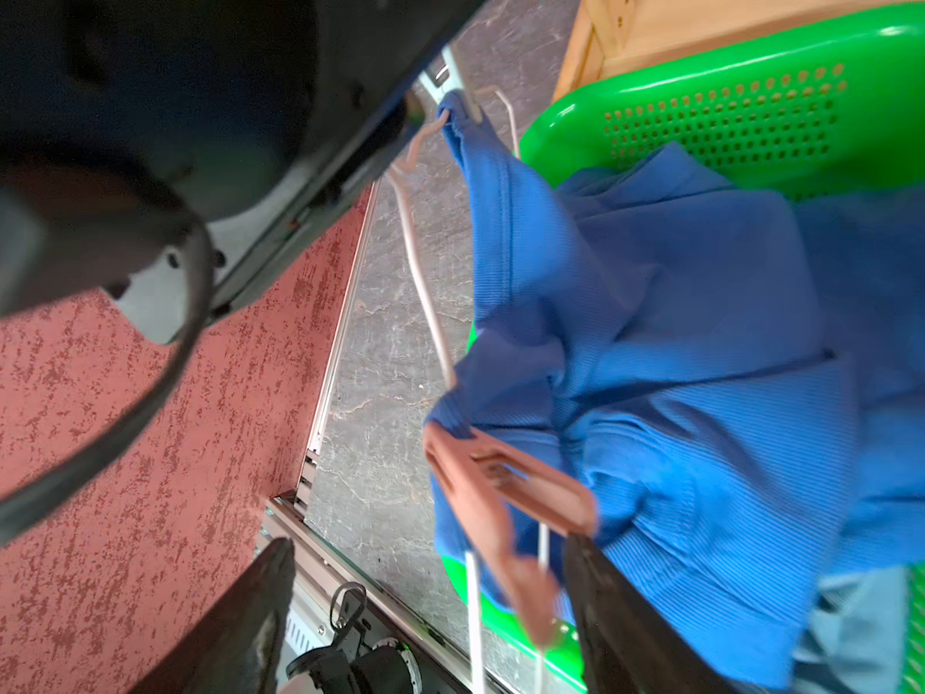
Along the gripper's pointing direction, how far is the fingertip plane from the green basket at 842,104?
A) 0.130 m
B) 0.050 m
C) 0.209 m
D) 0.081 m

C) 0.209 m

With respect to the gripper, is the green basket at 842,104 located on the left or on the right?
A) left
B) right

B) right

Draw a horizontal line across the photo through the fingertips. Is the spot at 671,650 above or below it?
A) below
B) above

A) below

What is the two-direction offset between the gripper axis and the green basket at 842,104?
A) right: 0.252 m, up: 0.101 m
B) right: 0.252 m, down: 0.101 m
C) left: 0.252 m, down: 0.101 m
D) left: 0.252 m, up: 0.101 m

A) right: 0.252 m, up: 0.101 m

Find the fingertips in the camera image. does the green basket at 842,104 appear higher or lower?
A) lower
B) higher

B) higher

